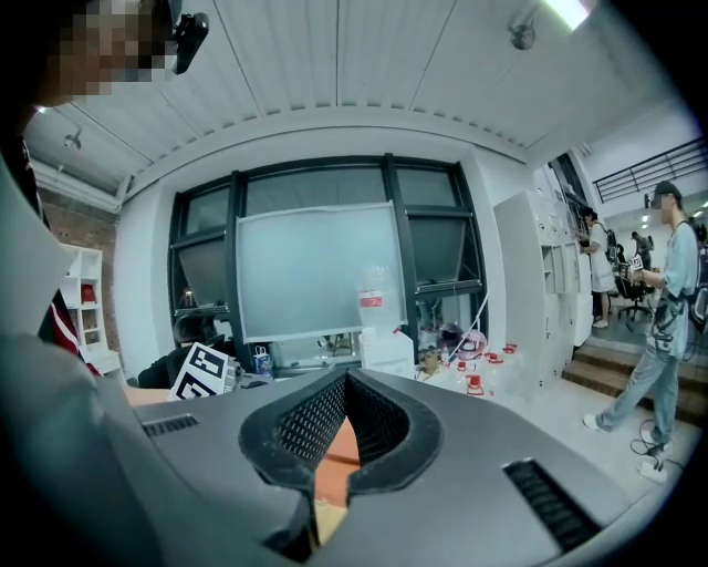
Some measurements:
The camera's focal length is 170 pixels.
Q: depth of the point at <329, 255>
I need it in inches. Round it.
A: 60 inches.
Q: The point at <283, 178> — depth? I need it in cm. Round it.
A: 157 centimeters.
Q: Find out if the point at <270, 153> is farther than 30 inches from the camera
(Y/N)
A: Y.
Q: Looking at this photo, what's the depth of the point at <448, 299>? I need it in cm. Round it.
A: 201 centimeters.
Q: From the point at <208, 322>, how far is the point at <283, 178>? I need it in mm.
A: 1572 millimeters.
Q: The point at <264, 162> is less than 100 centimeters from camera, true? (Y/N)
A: N.
